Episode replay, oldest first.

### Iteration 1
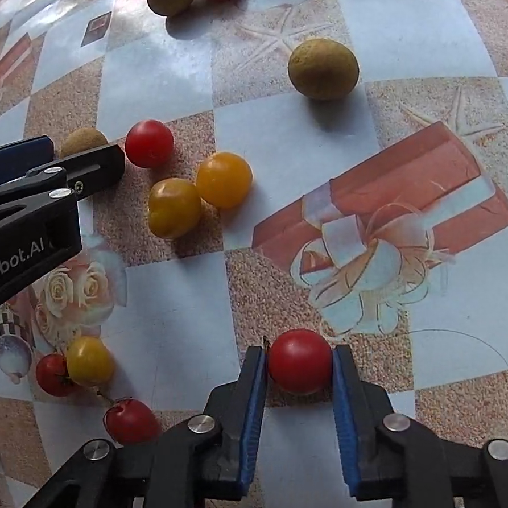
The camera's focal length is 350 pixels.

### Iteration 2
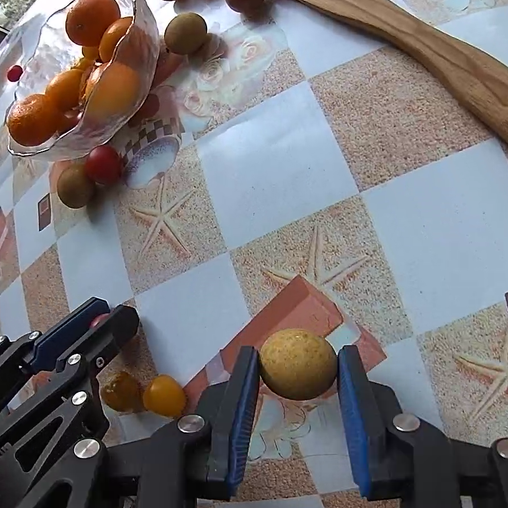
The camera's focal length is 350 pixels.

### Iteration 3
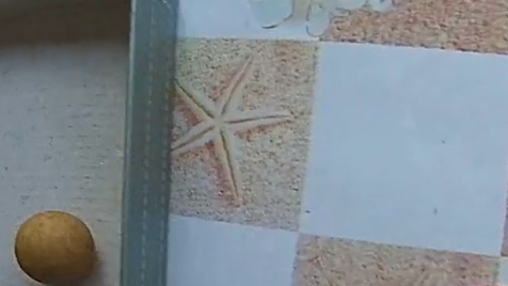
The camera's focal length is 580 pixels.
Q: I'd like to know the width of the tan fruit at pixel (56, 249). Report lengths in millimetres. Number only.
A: 28
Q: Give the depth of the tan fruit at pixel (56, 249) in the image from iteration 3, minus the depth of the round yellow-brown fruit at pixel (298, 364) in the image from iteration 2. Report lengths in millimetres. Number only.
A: 85
